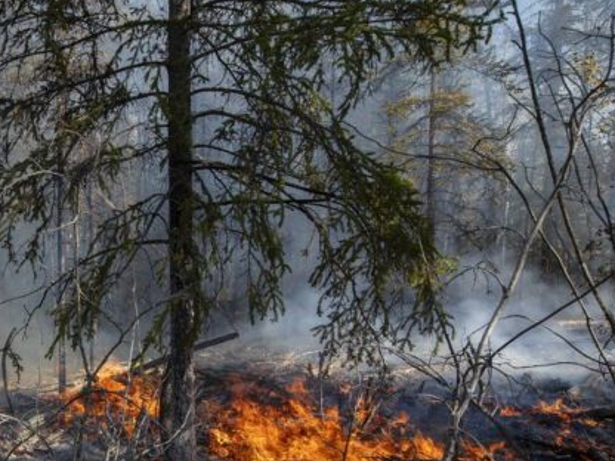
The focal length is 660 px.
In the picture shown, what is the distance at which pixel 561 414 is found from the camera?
35.9 ft

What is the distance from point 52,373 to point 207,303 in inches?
1011

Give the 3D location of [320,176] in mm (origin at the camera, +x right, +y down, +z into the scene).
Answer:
(119, -618, 7695)

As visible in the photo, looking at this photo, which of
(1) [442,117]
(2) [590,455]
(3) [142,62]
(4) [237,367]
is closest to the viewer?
(3) [142,62]

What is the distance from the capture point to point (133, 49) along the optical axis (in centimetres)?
770

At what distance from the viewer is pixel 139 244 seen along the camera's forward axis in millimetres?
6662

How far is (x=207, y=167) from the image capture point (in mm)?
7422

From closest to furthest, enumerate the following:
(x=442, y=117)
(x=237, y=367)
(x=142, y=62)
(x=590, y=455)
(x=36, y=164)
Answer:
(x=36, y=164) < (x=142, y=62) < (x=590, y=455) < (x=237, y=367) < (x=442, y=117)

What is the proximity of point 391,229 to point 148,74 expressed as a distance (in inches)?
134

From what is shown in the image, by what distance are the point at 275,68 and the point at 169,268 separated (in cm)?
253

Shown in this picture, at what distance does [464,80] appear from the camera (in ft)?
130

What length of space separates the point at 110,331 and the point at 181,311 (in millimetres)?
27823

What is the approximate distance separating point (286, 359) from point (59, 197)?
11113 millimetres

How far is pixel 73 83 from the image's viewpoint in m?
7.64

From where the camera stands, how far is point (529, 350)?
16.4 m

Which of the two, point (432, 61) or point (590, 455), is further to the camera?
point (590, 455)

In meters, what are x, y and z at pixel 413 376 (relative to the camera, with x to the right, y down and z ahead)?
(2.19, 3.10, 14.21)

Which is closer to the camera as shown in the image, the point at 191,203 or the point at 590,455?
the point at 191,203

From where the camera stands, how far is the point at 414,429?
1109 cm

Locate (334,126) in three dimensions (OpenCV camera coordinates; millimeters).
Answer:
(243, -1011, 6535)

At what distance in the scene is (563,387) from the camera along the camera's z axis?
514 inches

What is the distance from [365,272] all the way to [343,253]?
331 mm

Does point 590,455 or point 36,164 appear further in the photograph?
point 590,455
